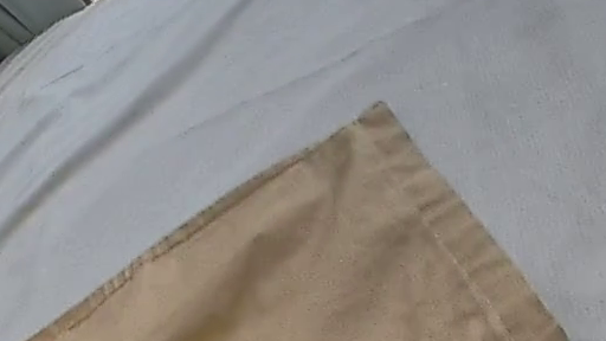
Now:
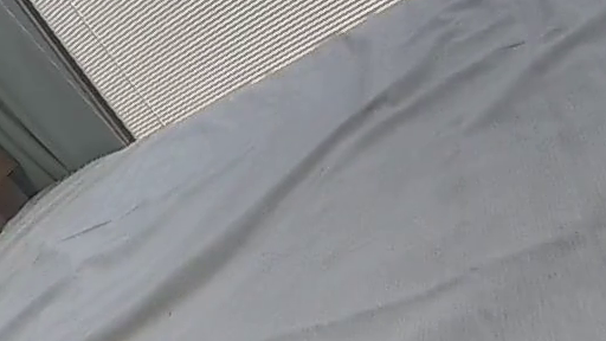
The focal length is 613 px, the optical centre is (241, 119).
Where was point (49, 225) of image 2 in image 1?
[26, 78]
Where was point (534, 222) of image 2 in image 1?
[414, 9]
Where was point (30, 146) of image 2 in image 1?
out of view
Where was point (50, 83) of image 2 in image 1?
out of view
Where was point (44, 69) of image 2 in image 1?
out of view
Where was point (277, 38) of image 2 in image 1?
out of view
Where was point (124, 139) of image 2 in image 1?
out of view
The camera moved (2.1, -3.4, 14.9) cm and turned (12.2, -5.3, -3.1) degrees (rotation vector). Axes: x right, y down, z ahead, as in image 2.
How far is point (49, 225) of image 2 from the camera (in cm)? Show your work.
Match in image 1: (26, 78)
Lens distortion: too large to triangulate
Depth by eye ~ 103.3 cm
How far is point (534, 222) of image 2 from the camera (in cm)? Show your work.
Match in image 1: (414, 9)
Lens distortion: too large to triangulate
Depth by eye ~ 31.5 cm
